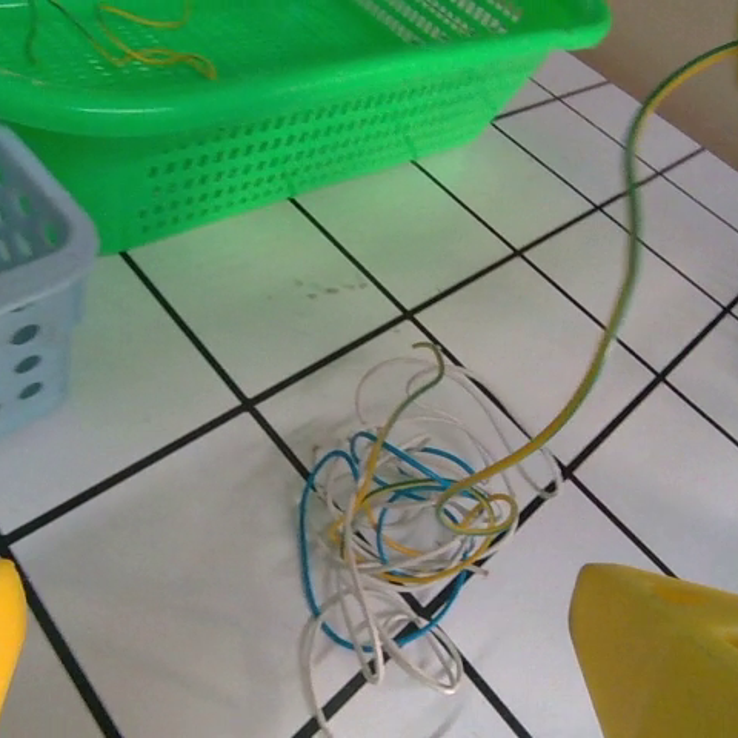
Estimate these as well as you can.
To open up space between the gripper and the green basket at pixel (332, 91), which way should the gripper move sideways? left
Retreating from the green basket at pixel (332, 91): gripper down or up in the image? down
